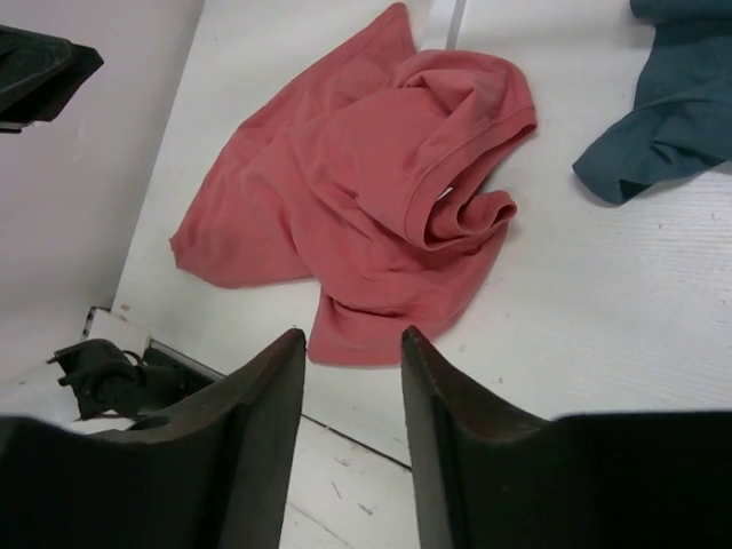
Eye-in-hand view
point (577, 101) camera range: 39.0 centimeters
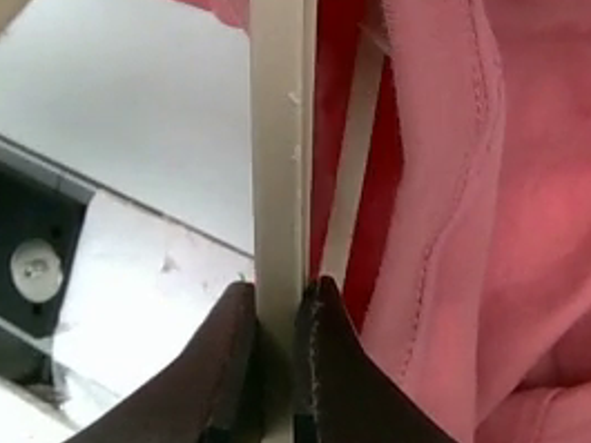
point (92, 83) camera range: 39.5 centimeters
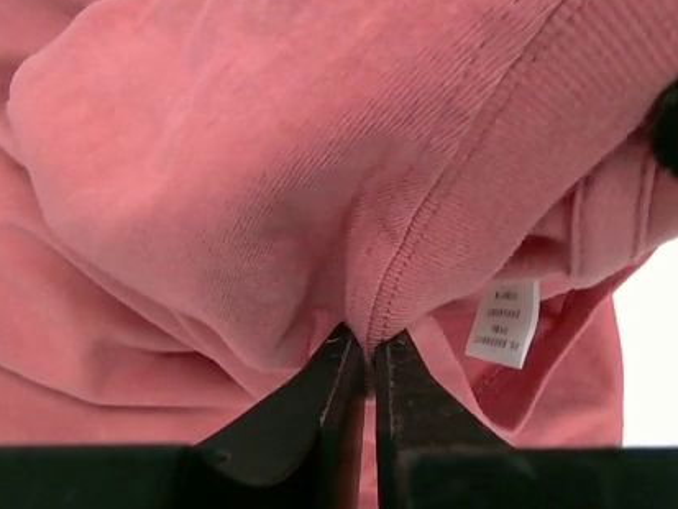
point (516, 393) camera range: 23.5 centimeters
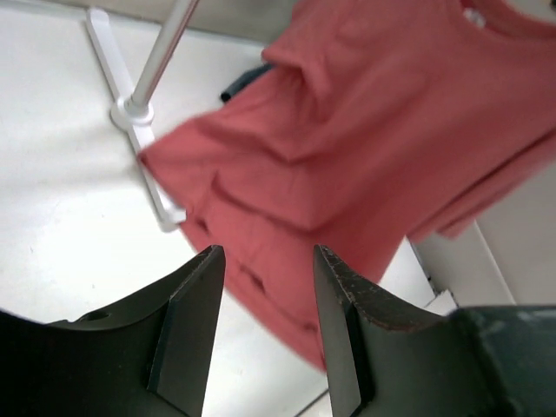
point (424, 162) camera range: 48.0 centimeters
